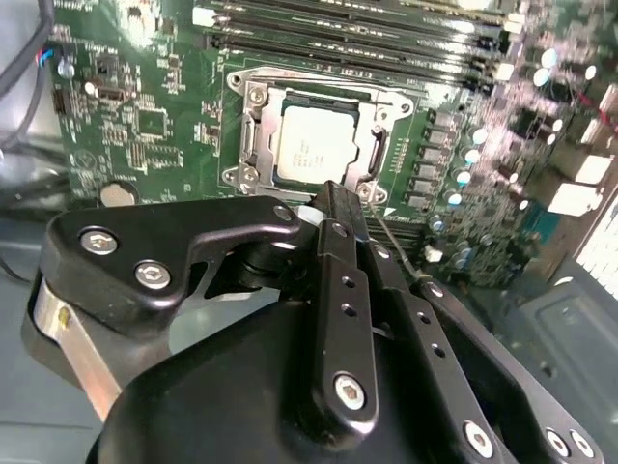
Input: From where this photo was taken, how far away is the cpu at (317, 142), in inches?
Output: 8.4 inches
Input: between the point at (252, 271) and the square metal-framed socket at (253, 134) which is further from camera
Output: The square metal-framed socket at (253, 134)
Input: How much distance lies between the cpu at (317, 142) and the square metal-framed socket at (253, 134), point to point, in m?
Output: 0.036 metres
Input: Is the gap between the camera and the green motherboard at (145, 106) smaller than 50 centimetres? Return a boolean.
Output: True
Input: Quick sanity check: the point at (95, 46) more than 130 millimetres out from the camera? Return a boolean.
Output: True
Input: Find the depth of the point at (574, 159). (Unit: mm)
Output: 212 millimetres
